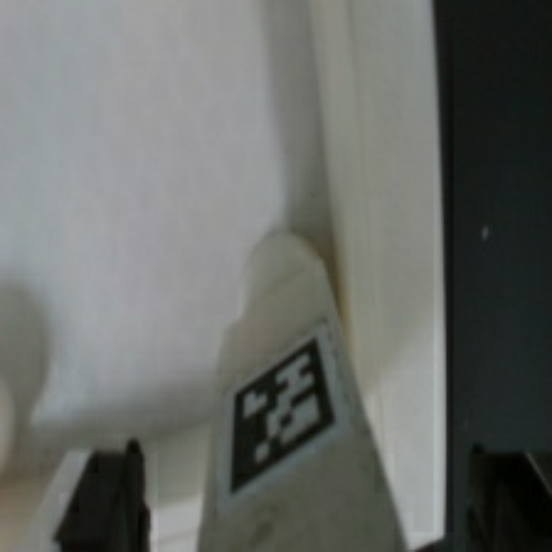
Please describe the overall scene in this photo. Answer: The photo is a slightly blurry close view of a pale, flat surface with a raised edge running along its right side. A light-coloured object bearing a square black-and-white marker extends upward from the bottom of the view. Dark gripper parts are visible in the lower corners.
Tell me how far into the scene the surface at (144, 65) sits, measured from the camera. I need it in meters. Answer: 0.122 meters
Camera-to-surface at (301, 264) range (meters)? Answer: 0.126 meters
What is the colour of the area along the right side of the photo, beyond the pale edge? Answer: That area is very dark, close to black.
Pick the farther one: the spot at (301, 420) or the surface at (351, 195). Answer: the surface at (351, 195)
